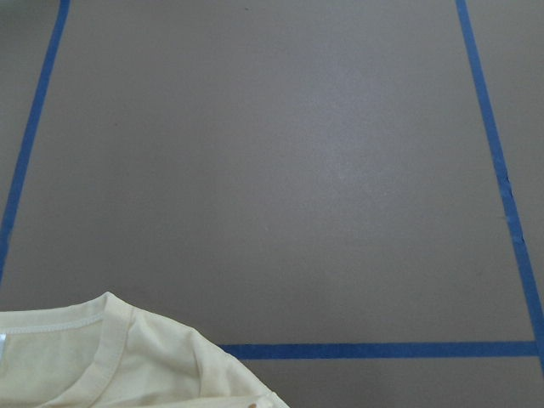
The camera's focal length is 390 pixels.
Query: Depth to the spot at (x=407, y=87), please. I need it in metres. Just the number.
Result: 0.355
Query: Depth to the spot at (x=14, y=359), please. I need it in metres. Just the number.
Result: 0.259
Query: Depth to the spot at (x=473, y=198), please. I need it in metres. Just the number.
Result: 0.313
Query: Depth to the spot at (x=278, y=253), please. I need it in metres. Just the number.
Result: 0.296
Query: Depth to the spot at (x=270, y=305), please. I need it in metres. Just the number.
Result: 0.282
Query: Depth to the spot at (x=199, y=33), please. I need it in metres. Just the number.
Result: 0.383
